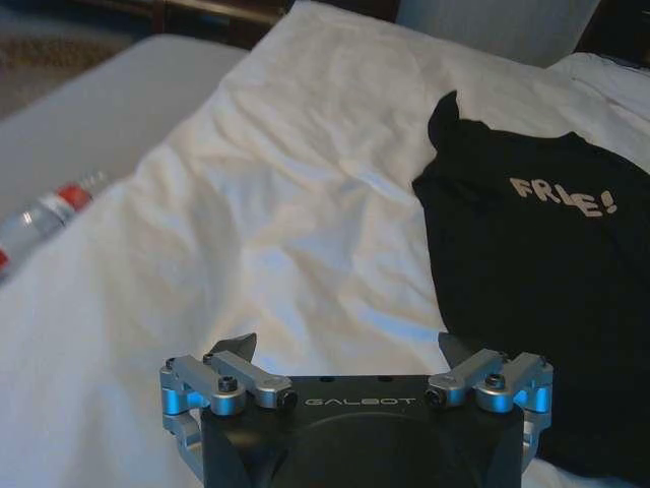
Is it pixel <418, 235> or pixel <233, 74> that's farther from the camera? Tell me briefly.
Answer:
pixel <233, 74>
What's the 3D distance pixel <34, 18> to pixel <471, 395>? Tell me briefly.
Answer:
Around 3.515 meters, point to point.
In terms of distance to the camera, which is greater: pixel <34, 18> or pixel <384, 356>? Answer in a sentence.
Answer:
That would be pixel <34, 18>.
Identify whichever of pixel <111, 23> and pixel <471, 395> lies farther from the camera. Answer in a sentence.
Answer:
It would be pixel <111, 23>.
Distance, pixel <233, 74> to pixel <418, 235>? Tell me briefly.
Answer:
About 0.620 meters apart.
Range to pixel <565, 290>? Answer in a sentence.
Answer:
Its depth is about 0.427 meters.
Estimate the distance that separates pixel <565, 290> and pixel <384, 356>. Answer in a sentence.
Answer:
They're about 0.239 meters apart.
